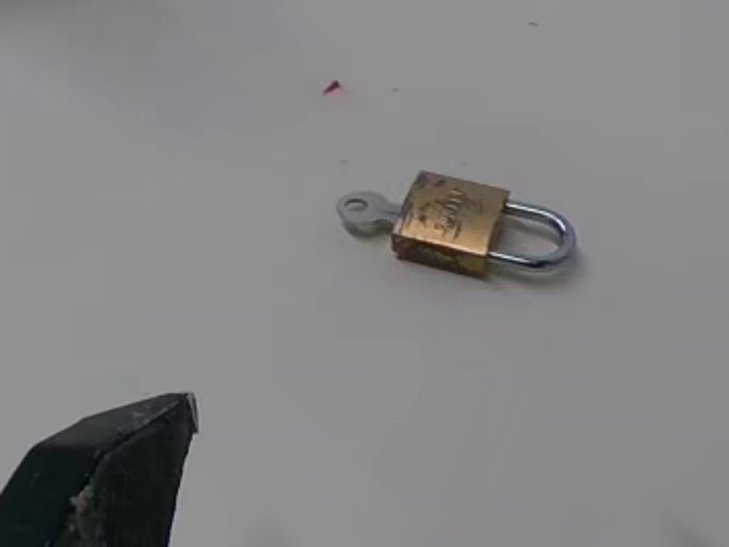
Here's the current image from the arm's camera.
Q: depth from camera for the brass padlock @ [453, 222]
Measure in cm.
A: approximately 19.1 cm
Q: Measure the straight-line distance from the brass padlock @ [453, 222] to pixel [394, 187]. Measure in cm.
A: approximately 2.6 cm
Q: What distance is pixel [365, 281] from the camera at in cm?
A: approximately 19.1 cm
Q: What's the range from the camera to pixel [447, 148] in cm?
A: approximately 22.0 cm
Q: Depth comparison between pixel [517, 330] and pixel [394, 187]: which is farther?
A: pixel [394, 187]
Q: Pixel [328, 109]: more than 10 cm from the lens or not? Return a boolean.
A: true
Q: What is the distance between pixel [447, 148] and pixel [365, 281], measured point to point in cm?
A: approximately 5.1 cm
